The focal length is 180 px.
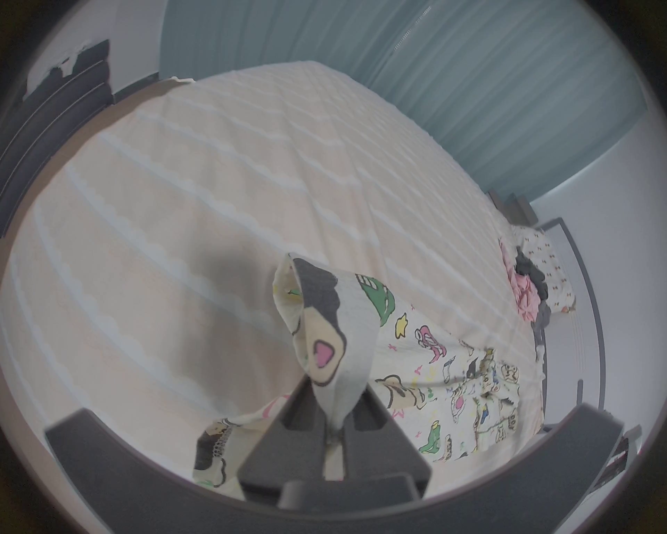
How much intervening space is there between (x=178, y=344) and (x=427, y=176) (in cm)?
62.3

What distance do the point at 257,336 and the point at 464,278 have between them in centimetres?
39.9

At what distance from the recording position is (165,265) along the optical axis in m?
0.121

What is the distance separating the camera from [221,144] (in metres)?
0.189

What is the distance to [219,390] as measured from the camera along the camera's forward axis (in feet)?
0.354

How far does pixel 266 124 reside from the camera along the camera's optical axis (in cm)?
23.9

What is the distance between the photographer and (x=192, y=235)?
0.140 meters

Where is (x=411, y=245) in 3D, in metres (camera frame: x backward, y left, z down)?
(-0.278, -0.129, -0.036)

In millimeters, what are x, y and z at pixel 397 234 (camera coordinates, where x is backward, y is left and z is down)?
(-269, -100, -51)

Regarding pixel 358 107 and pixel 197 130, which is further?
pixel 358 107

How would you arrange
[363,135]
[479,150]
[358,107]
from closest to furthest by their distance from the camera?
1. [363,135]
2. [358,107]
3. [479,150]

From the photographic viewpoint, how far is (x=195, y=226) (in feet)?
0.472

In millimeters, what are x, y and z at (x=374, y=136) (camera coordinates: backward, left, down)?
(-397, -108, -337)

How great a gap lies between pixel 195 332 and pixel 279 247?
0.353 feet

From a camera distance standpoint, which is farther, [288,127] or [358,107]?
[358,107]

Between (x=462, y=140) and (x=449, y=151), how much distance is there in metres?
0.128

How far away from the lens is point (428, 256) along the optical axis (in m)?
0.291

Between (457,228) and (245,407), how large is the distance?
546mm

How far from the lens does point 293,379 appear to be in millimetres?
135

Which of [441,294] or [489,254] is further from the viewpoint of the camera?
[489,254]

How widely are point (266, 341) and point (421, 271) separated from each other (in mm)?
238

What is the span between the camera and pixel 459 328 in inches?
10.50

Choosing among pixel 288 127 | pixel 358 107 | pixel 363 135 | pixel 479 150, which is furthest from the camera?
pixel 479 150
